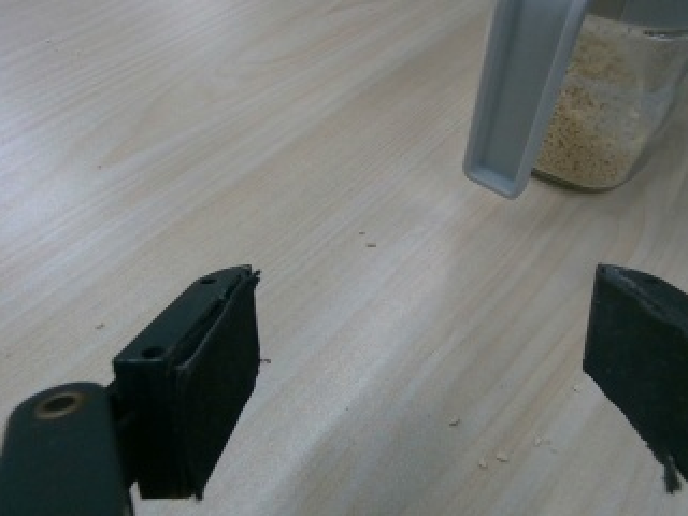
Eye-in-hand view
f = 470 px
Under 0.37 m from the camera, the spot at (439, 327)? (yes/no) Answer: yes
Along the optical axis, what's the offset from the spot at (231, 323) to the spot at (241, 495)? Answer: ~0.046 m
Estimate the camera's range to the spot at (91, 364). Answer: ~0.155 m
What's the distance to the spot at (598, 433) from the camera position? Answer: ~0.129 m
